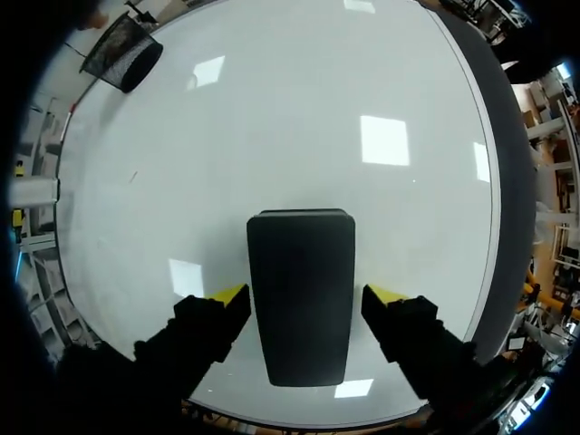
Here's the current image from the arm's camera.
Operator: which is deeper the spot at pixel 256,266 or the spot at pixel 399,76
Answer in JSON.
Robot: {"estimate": "spot at pixel 399,76"}
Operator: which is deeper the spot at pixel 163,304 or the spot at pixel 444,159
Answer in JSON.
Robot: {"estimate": "spot at pixel 163,304"}
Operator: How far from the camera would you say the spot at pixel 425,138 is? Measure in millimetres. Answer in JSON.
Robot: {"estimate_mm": 107}
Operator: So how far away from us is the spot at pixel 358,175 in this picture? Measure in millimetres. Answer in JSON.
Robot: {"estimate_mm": 113}
